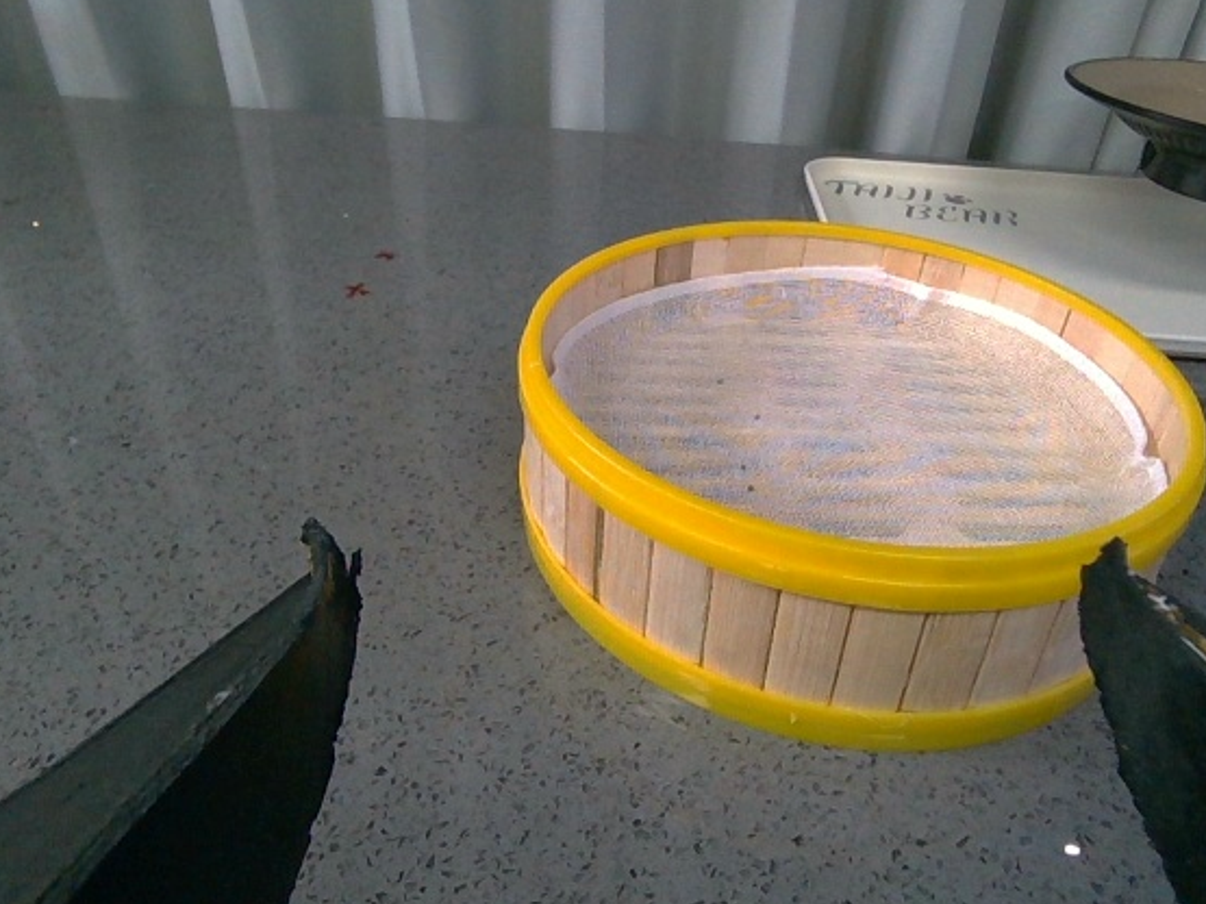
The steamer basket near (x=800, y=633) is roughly 18 cm across.
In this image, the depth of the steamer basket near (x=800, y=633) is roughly 22 cm.
